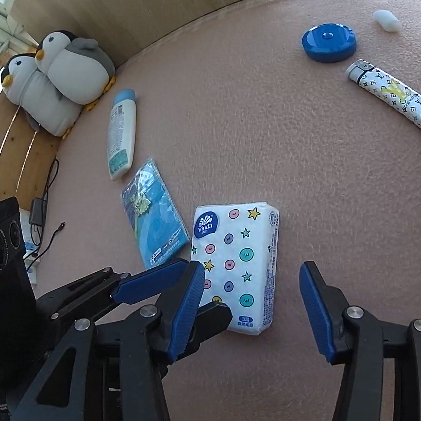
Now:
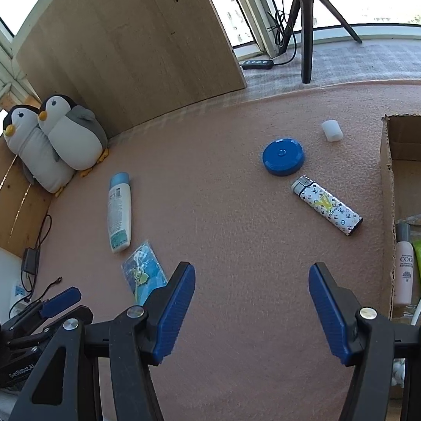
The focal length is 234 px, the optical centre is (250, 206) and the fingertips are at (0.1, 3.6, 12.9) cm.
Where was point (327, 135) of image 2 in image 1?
[383, 23]
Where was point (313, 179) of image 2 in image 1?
[374, 65]
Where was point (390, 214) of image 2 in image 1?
out of view
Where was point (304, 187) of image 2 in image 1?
[363, 71]
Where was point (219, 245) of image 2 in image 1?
[245, 150]
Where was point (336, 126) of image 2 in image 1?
[392, 15]
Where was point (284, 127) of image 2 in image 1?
[326, 17]
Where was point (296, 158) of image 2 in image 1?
[347, 42]
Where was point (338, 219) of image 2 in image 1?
[418, 112]
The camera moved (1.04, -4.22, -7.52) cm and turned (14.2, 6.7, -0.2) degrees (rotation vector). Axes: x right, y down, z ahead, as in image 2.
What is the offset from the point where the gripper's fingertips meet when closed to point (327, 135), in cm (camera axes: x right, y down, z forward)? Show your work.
In image 1: (383, 23)
Lens distortion: too large to triangulate
Depth by eye ~ 26.8 cm
Right of the camera ~ 9.5 cm
Down from the camera ~ -8.7 cm
Offset = (right, down, depth) - fingertips = (9.5, -8.7, 26.8) - (0.1, 3.6, 12.9) = (9.4, -12.3, 13.9) cm
Is that point where the fingertips would close? no
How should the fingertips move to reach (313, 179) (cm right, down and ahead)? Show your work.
In image 1: (374, 65)
Lens distortion: too large to triangulate
Depth by eye ~ 25.5 cm
Right of the camera ~ 7.1 cm
Down from the camera ~ -3.0 cm
Offset = (right, down, depth) - fingertips = (7.1, -3.0, 25.5) - (0.1, 3.6, 12.9) = (7.0, -6.6, 12.6) cm
Is that point where the fingertips would close? no
